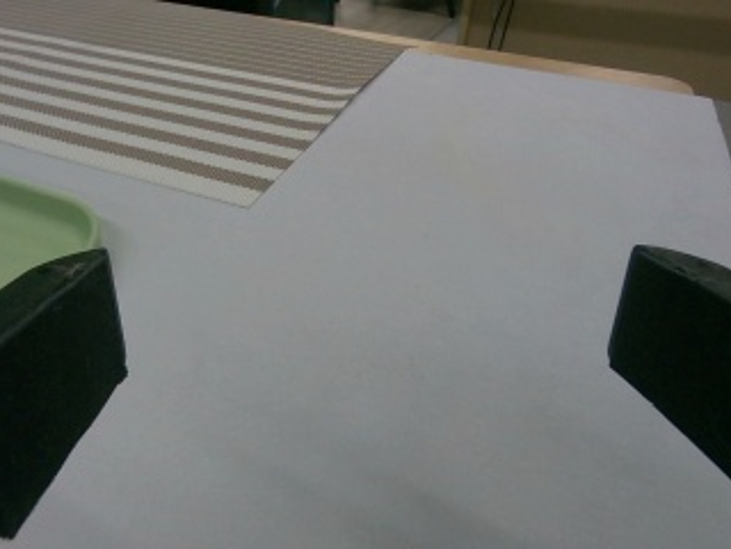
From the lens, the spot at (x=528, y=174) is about 10 inches away.
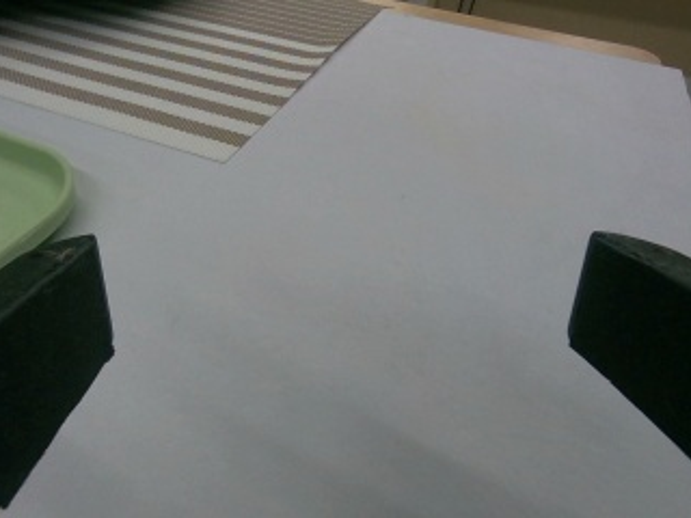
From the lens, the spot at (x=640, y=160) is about 10 inches away.
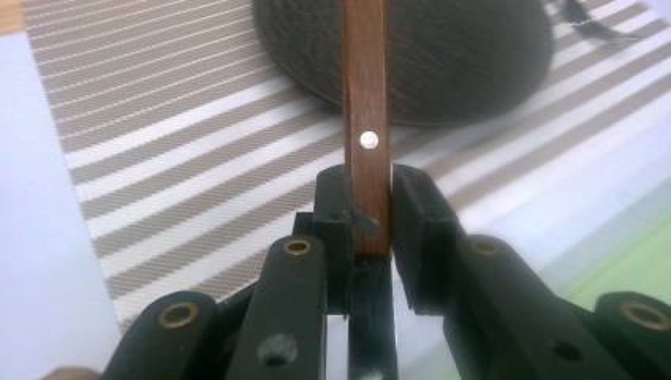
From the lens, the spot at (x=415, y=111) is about 8 inches away.
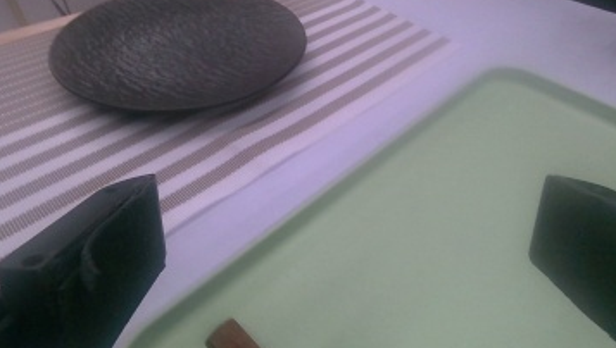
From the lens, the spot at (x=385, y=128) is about 11 inches away.
